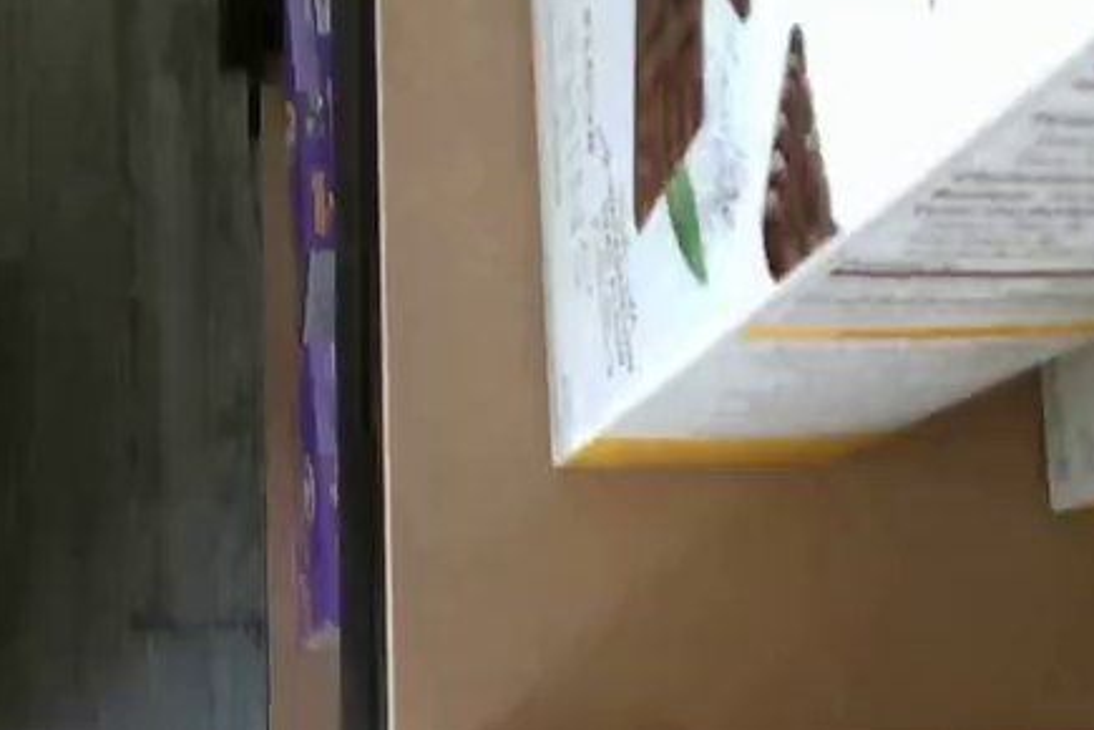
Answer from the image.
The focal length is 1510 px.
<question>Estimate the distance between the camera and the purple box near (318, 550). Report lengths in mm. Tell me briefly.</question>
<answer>That's 743 millimetres.</answer>
